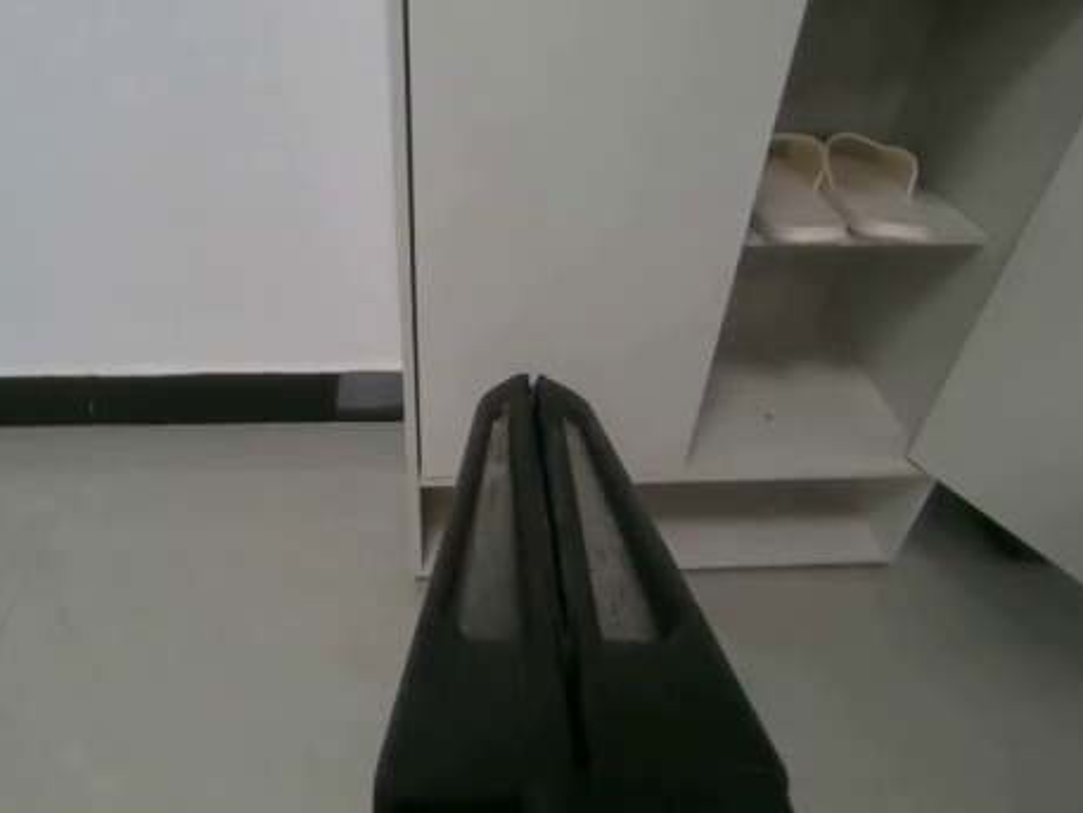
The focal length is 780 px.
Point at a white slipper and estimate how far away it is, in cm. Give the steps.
Position in the image: (875, 169)
Opposite edges: (826, 184), (913, 189)
Size in pixels = sqrt((913 - 826)^2 + (189 - 184)^2) = 87 px
Actual size ≈ 6.4 cm
Depth = focal length * actual size / size in pixels = 780 * 6.4 / 87 = 57.4 cm
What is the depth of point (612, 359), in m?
0.521
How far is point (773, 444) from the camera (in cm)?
64.0
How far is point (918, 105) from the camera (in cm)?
62.6
